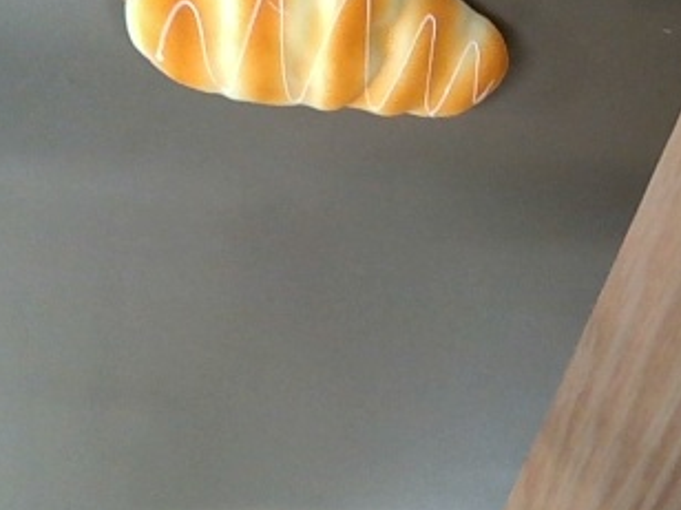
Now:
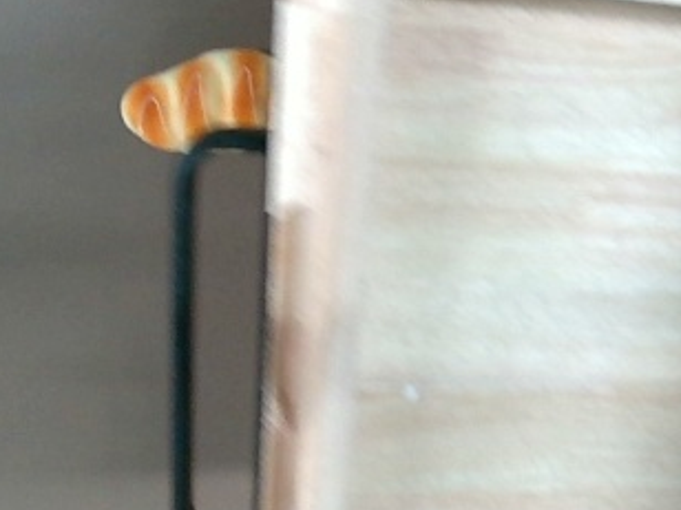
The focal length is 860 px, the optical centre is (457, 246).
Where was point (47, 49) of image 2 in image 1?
out of view
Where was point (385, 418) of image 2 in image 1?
out of view
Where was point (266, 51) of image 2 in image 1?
out of view
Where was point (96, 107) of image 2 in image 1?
out of view
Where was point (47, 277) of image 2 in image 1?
out of view
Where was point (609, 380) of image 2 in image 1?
out of view
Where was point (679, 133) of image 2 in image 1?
out of view
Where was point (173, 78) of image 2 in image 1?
out of view
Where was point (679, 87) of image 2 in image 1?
out of view
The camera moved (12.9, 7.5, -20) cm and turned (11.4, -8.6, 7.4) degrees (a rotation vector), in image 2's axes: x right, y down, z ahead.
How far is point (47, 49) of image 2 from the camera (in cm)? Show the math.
In image 1: out of view, so can't triangulate
Depth by eye ≈ 50.9 cm
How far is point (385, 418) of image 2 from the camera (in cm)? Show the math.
In image 1: out of view, so can't triangulate
Depth by eye ≈ 38.8 cm
